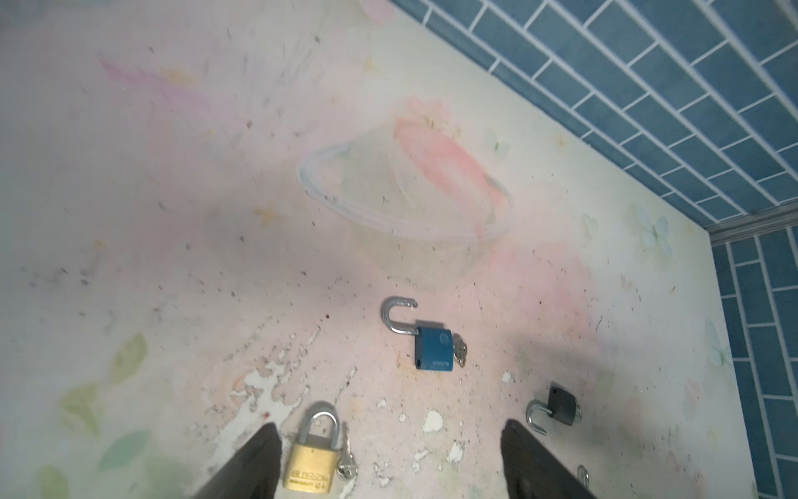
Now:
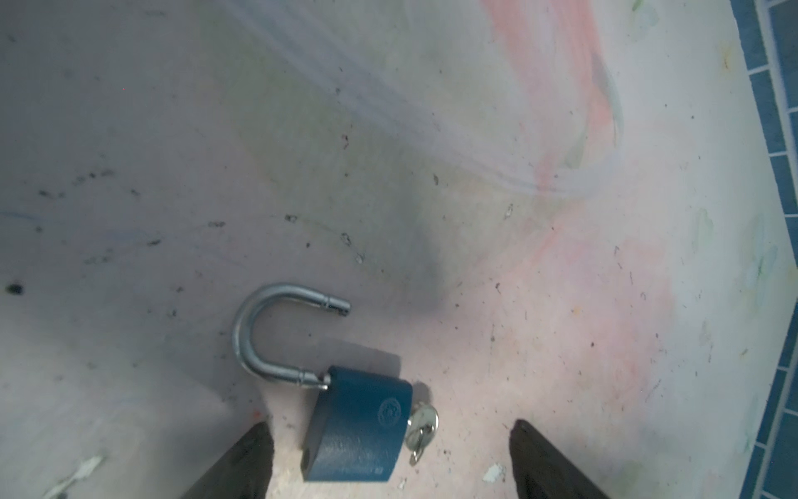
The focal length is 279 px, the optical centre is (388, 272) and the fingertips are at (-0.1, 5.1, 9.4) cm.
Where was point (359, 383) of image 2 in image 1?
[429, 329]
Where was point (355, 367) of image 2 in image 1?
[426, 326]
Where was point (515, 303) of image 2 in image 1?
[486, 290]
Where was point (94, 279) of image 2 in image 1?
[343, 310]
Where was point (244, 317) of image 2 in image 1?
[383, 312]
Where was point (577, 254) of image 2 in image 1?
[510, 259]
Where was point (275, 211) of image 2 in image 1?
[384, 276]
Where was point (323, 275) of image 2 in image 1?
[404, 294]
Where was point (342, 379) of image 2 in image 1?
[422, 327]
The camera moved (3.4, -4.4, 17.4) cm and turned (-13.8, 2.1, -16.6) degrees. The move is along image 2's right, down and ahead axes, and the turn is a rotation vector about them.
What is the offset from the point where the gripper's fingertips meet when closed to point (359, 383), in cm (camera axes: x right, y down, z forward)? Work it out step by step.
Match in image 1: (429, 329)
Lens distortion: small
Corrected for the turn = (429, 329) rotated by (13.8, -2.1, 16.6) degrees = (410, 269)
Disparity in y = 269 − 383 = -114 px
Pixels from centre = 269 − 272 = -3 px
Depth = (focal length × move down − pixels from centre × move ahead) / disparity = (279 × (-4.4) − (-3) × 17.4) / (-114) = (-1227.6 − (-52.2)) / (-114) = -1175.4 / (-114) = 10.3 cm
Right of the camera ≈ -1.1 cm
Down from the camera ≈ 3.8 cm
From the fingertips = (right, down, depth) − fingertips = (-1.1, 3.8, 10.3) − (-0.1, 5.1, 9.4) = (-1.0, -1.3, 0.9) cm
Is that point where the fingertips would close? maybe
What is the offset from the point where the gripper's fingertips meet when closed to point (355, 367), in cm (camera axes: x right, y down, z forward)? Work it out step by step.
Match in image 1: (426, 326)
Lens distortion: small
Corrected for the turn = (426, 326) rotated by (13.8, -2.1, 16.6) degrees = (408, 266)
Disparity in y = 266 − 367 = -101 px
Pixels from centre = 266 − 272 = -6 px
Depth = (focal length × move down − pixels from centre × move ahead) / disparity = (279 × (-4.4) − (-6) × 17.4) / (-101) = (-1227.6 − (-104.4)) / (-101) = -1123.2 / (-101) = 11.1 cm
Right of the camera ≈ -1.3 cm
Down from the camera ≈ 3.5 cm
From the fingertips = (right, down, depth) − fingertips = (-1.3, 3.5, 11.1) − (-0.1, 5.1, 9.4) = (-1.2, -1.6, 1.7) cm
Is that point where the fingertips would close? no
